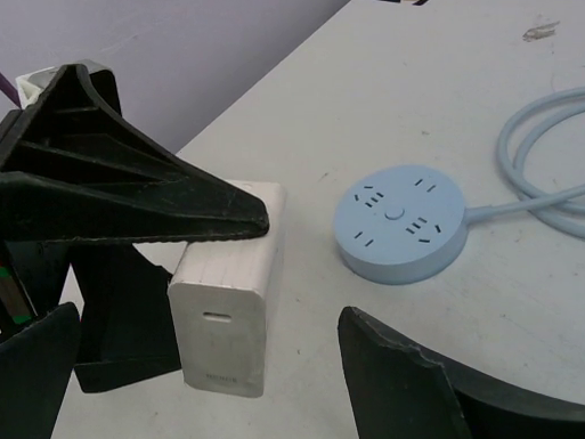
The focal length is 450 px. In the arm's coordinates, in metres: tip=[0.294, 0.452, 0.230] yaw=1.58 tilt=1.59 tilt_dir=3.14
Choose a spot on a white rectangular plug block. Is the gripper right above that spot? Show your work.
White rectangular plug block: at (224, 286)
Where the gripper would land: (207, 317)
Offset right in the image ≈ 0.017 m
Offset up in the image ≈ -0.007 m, after correcting for the viewing angle (in raw pixels, the point is above the landing spot)
Image right, in the arm's axes = (cos(yaw), sin(yaw)) = (cos(1.58), sin(1.58)) = (-0.009, 1.000)
Image up, in the arm's axes = (-sin(yaw), cos(yaw)) = (-1.000, -0.009)
Move = offset right * image right + offset up * image up = 0.017 * (-0.009, 1.000) + (-0.007) * (-1.000, -0.009) = (0.007, 0.017) m
Target = tip + move = (0.294, 0.452) + (0.007, 0.017) = (0.301, 0.469) m
Length of the move = sqrt(0.007^2 + 0.017^2) = 0.018 m
Lined up (within 0.02 m)? 0.018 < 0.02, so yes
